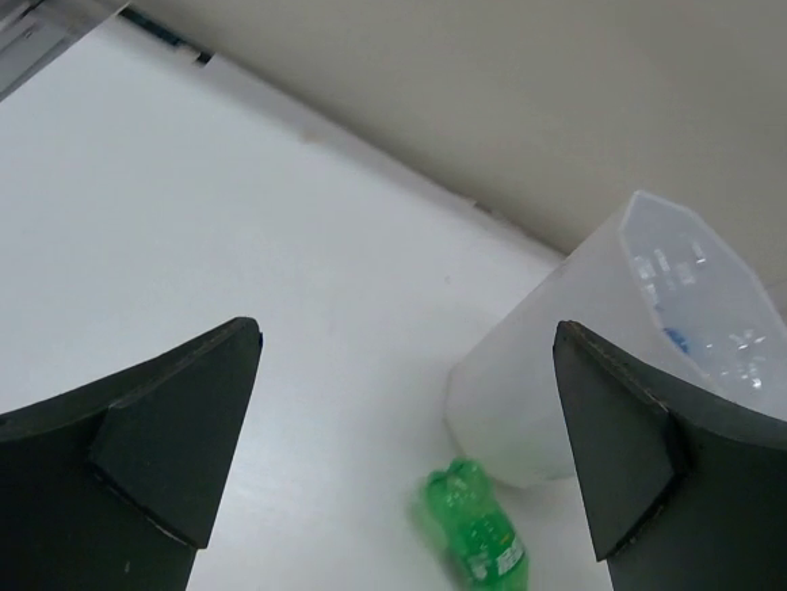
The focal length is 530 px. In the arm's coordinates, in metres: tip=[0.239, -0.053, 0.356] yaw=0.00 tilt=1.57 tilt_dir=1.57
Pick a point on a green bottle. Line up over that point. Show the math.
Green bottle: at (470, 526)
Where the gripper would land: (144, 552)
Offset right in the picture ≈ 0.251 m
Offset up in the picture ≈ 0.041 m
Picture right, in the arm's axes = (cos(yaw), sin(yaw)) = (cos(0.00), sin(0.00)) = (1.000, 0.000)
Picture up, in the arm's axes = (-sin(yaw), cos(yaw)) = (0.000, 1.000)
Move = offset right × picture right + offset up × picture up = 0.251 × (1.000, 0.000) + 0.041 × (0.000, 1.000) = (0.251, 0.041) m
Goal = tip + move = (0.239, -0.053) + (0.251, 0.041) = (0.490, -0.012) m
Distance to move = √(0.251² + 0.041²) = 0.254 m
Lined up before the move (within 0.02 m)? 0.254 ≥ 0.02, so no
